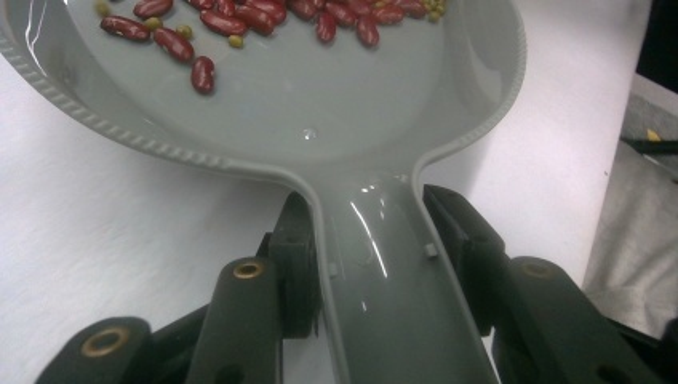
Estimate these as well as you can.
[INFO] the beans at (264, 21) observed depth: 5.0 inches
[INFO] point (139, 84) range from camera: 3.9 inches
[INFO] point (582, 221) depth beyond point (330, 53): 0.9 inches
